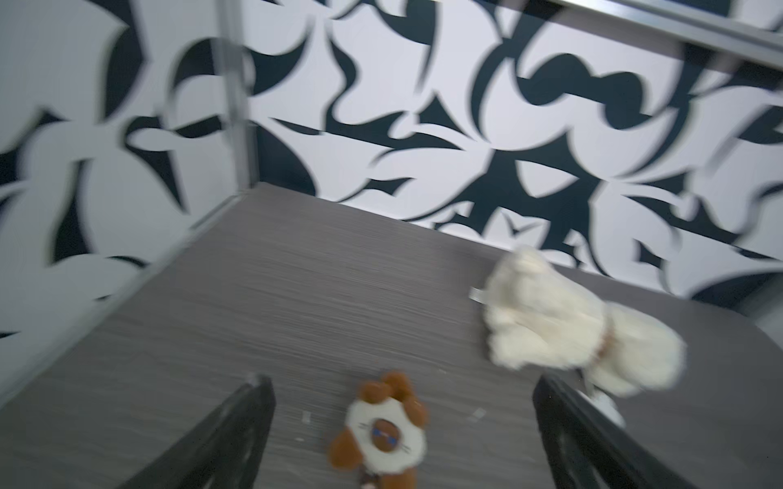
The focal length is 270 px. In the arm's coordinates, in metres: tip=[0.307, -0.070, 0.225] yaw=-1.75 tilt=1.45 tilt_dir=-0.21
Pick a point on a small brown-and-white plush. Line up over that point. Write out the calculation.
Small brown-and-white plush: at (383, 431)
Where the gripper would land: below the image
Gap right in the image ≈ 0.028 m
Gap up in the image ≈ 0.058 m
Image right, in the arm's axes = (cos(yaw), sin(yaw)) = (cos(-1.75), sin(-1.75)) = (-0.178, -0.984)
Image up, in the arm's axes = (-sin(yaw), cos(yaw)) = (0.984, -0.178)
Move = gap right × image right + gap up × image up = 0.028 × (-0.178, -0.984) + 0.058 × (0.984, -0.178) = (0.052, -0.038) m
New position = tip + move = (0.307, -0.070) + (0.052, -0.038) = (0.359, -0.108) m
Distance to move = √(0.052² + (-0.038)²) = 0.064 m
Lined up to begin with (within 0.02 m)? 0.064 ≥ 0.02, so no
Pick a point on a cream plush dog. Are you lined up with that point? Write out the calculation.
Cream plush dog: at (551, 321)
Where the gripper would land: below the image
Gap right in the image ≈ 0.229 m
Gap up in the image ≈ 0.177 m
Image right, in the arm's axes = (cos(yaw), sin(yaw)) = (cos(-1.75), sin(-1.75)) = (-0.178, -0.984)
Image up, in the arm's axes = (-sin(yaw), cos(yaw)) = (0.984, -0.178)
Move = gap right × image right + gap up × image up = 0.229 × (-0.178, -0.984) + 0.177 × (0.984, -0.178) = (0.133, -0.257) m
New position = tip + move = (0.307, -0.070) + (0.133, -0.257) = (0.440, -0.327) m
Distance to move = √(0.133² + (-0.257)²) = 0.289 m
Lined up (within 0.02 m)? 0.289 ≥ 0.02, so no
